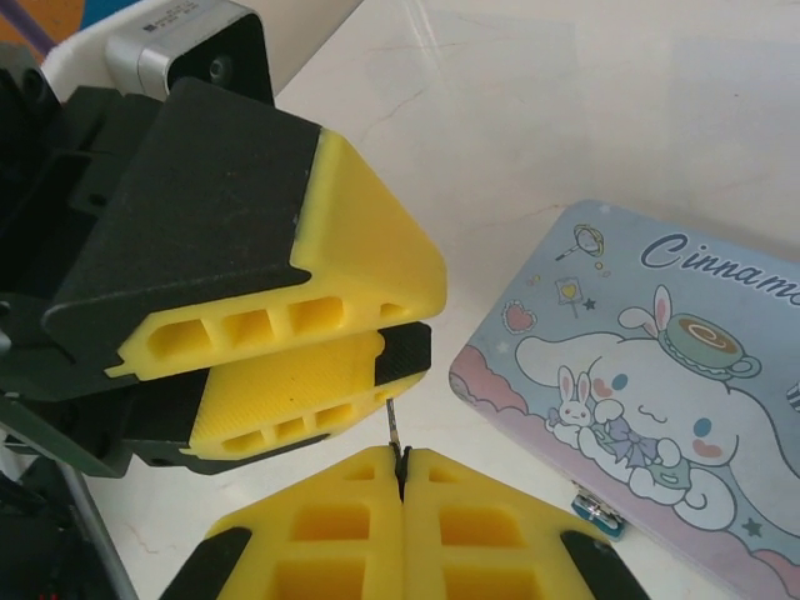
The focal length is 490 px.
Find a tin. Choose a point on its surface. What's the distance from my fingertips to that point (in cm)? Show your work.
Where the fingertips would meet: at (404, 475), depth ≈ 9.4 cm
Tin: at (663, 361), depth ≈ 21.0 cm
Ahead = object depth − fingertip depth = 21.0 − 9.4 = 11.6 cm
Right of the fingertips ≈ 11.3 cm
Down from the fingertips ≈ -0.7 cm
Distance = √(ahead² + right² + down²) = √(11.6² + 11.3² + (-0.7)²) = 16.2 cm
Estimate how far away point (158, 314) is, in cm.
7.3
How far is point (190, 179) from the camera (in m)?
0.083
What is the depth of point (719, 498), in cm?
18.0
